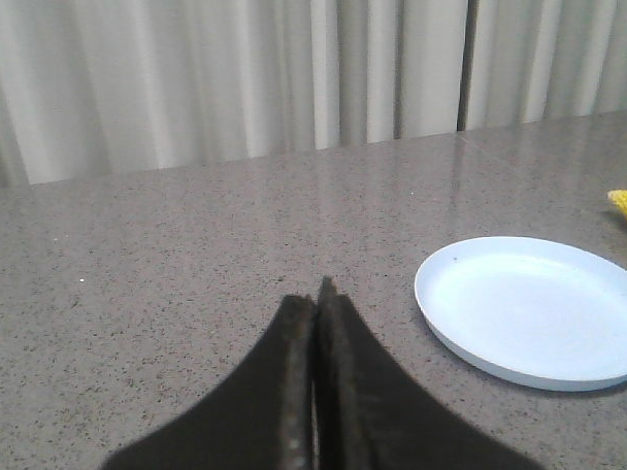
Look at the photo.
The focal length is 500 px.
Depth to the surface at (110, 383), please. 36.8 centimetres.
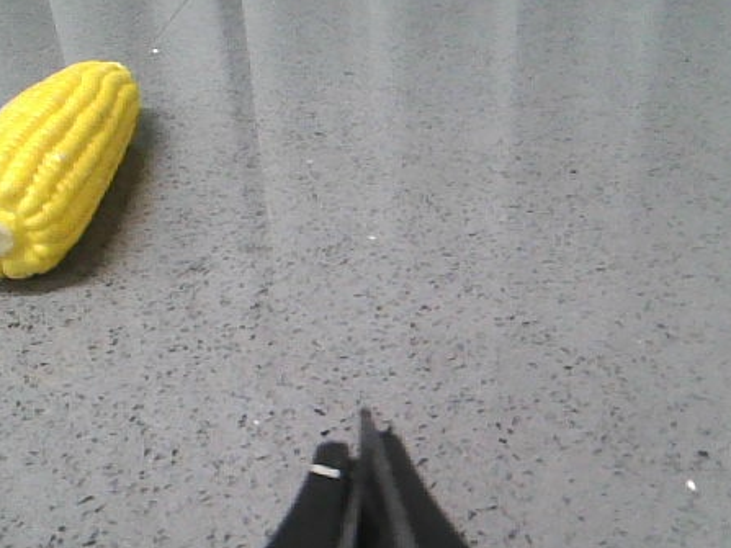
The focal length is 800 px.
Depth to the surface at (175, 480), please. 20.4 centimetres.
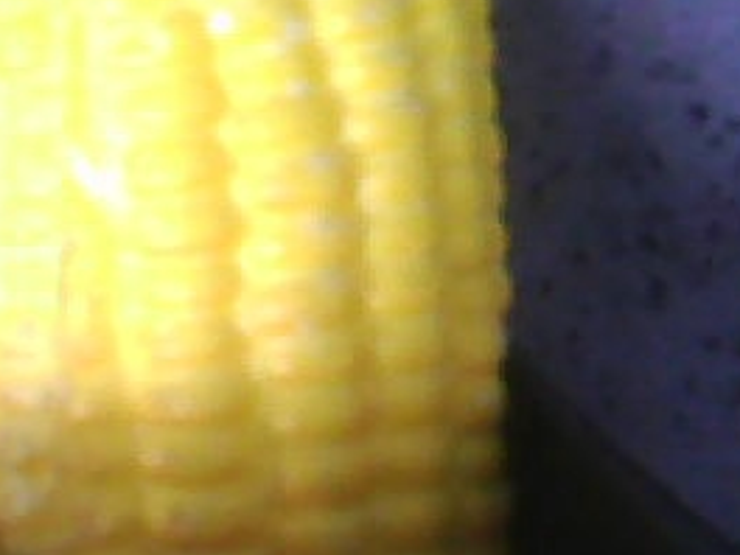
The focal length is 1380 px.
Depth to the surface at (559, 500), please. 9.7 centimetres.
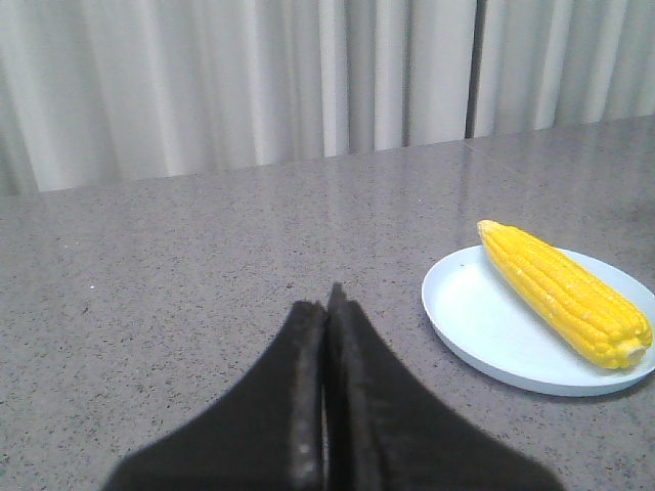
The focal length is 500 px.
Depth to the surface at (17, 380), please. 37.5 centimetres.
